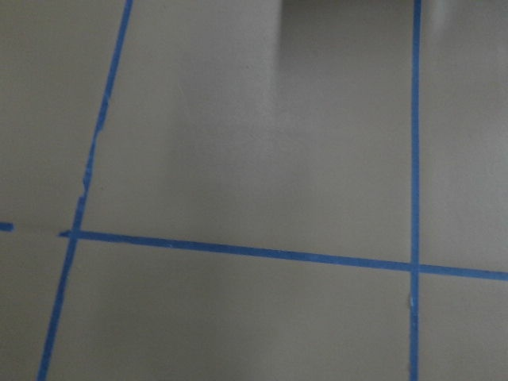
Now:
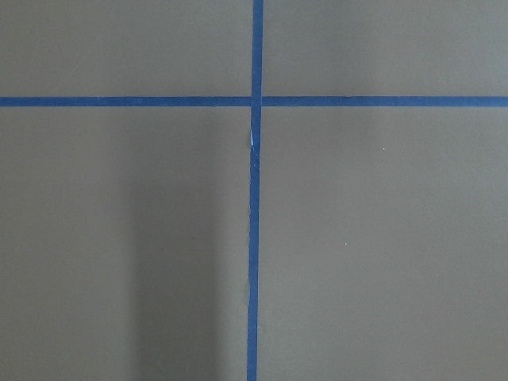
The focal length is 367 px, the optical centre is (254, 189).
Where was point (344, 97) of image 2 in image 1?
[485, 271]
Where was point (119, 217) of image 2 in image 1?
[290, 364]
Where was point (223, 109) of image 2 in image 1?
[387, 272]
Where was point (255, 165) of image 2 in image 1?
[415, 324]
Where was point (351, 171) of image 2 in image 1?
[495, 336]
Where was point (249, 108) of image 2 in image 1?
[409, 273]
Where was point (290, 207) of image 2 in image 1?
[445, 366]
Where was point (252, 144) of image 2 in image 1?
[412, 305]
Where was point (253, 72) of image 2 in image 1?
[412, 243]
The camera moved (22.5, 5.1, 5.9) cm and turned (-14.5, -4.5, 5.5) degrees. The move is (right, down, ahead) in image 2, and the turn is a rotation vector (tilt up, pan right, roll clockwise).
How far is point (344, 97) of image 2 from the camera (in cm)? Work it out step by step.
Match in image 1: (485, 271)
Lens distortion: small
With the camera's turn undone = (485, 271) rotated by (14.5, 4.5, -5.5) degrees = (526, 154)
Parallax in x = 526 - 344 = 182 px
Pixels from centre = 526 - 254 = 272 px
Depth = (focal length * move right - pixels from centre * move ahead) / parallax = (367 * 22.5 - 272 * 5.9) / 182 = (8257.5 - 1604.8) / 182 = 6652.7 / 182 = 36.6 cm
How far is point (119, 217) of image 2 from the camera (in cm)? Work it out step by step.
Match in image 1: (290, 364)
Lens distortion: small
With the camera's turn undone = (290, 364) rotated by (14.5, 4.5, -5.5) degrees = (327, 257)
Parallax in x = 327 - 119 = 208 px
Pixels from centre = 327 - 254 = 73 px
Depth = (focal length * move right - pixels from centre * move ahead) / parallax = (367 * 22.5 - 73 * 5.9) / 208 = (8257.5 - 430.7) / 208 = 7826.8 / 208 = 37.6 cm
